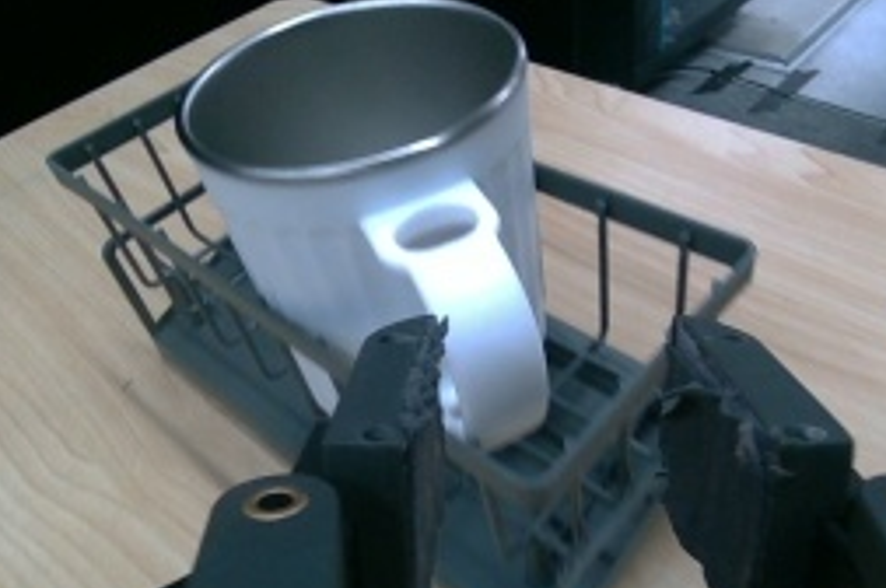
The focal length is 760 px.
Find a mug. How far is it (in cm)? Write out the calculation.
Position in the image: (351, 120)
Endpoints: (233, 236), (537, 214)
Size in the image = sqrt((537 - 233)^2 + (236 - 214)^2) = 305 px
Actual size: about 7.5 cm
Distance = focal length * actual size / size in the image = 760 * 7.5 / 305 = 18.7 cm
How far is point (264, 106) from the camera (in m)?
0.20
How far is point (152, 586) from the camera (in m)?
0.26
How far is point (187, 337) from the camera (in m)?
0.33
